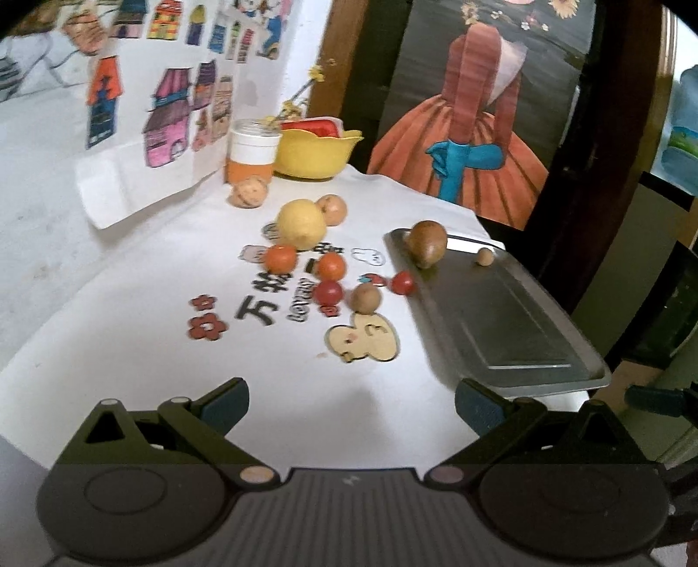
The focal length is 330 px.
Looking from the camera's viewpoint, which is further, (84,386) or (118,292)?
(118,292)

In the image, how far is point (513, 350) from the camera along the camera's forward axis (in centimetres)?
29.2

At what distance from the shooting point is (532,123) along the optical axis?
2.640ft

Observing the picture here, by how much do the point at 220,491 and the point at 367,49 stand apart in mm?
1008

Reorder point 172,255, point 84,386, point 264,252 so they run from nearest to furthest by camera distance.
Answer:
point 84,386 < point 172,255 < point 264,252

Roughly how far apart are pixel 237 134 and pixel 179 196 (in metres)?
0.15

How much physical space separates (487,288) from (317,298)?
22.6 cm

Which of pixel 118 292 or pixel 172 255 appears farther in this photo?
pixel 172 255

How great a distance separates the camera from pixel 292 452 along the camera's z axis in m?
0.17

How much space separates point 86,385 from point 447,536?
0.22 m

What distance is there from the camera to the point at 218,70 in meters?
0.32

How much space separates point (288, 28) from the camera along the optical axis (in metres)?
0.48

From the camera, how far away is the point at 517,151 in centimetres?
86.8

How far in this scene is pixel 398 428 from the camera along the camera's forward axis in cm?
19.8

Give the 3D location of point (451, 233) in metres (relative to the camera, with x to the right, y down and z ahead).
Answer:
(0.166, -0.117, 0.517)

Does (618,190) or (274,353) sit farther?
(618,190)

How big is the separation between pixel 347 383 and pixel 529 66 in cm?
107.8

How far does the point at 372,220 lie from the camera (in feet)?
1.59

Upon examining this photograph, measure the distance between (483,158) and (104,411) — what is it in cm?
107.6

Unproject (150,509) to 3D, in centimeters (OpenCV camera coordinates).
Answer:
(-3.8, 3.9, 4.3)

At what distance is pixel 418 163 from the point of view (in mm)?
921

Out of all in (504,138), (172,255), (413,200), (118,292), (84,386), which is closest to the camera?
(84,386)

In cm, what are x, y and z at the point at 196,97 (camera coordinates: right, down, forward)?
(-18.3, -24.1, 29.0)
